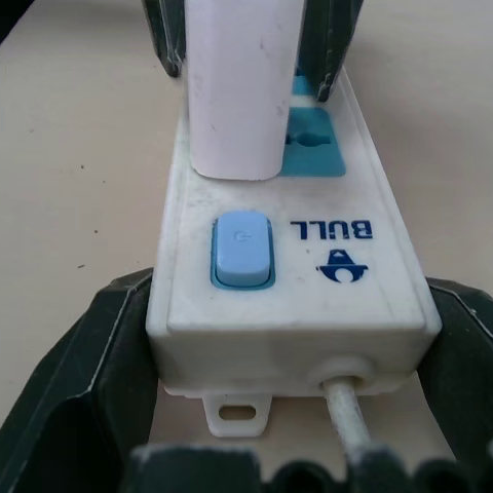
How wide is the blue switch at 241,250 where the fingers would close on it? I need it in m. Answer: 0.012 meters.
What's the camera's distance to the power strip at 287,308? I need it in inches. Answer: 2.9 inches.
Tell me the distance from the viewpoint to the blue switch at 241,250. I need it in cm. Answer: 8.0 centimeters.
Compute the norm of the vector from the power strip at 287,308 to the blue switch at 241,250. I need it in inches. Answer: 0.6 inches.
